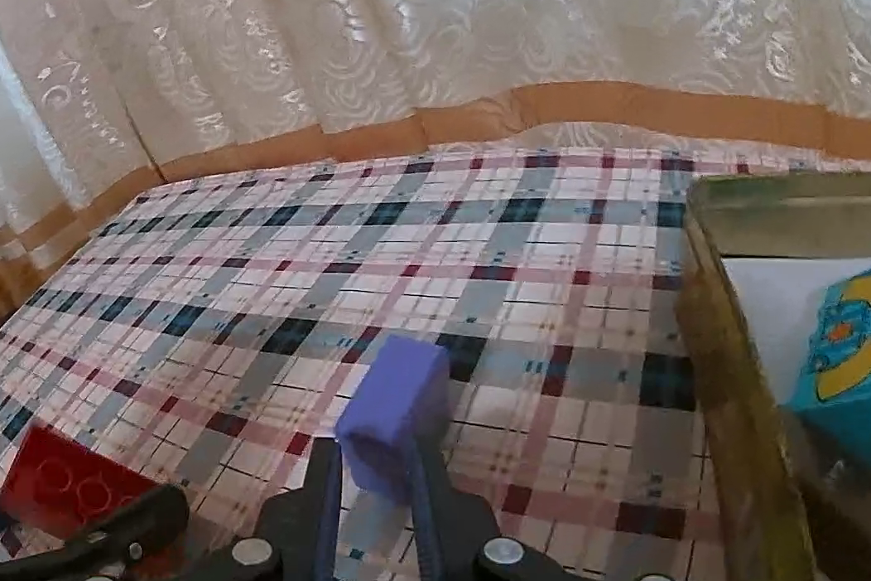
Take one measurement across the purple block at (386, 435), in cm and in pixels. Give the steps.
True size ≈ 5.0 cm
Opposite edges: (360, 487), (433, 344)
Size in pixels = √((433 − 360)² + (487 − 344)²) = 161 px
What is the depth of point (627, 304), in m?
0.190
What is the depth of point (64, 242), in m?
0.616
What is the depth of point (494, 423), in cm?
17.0
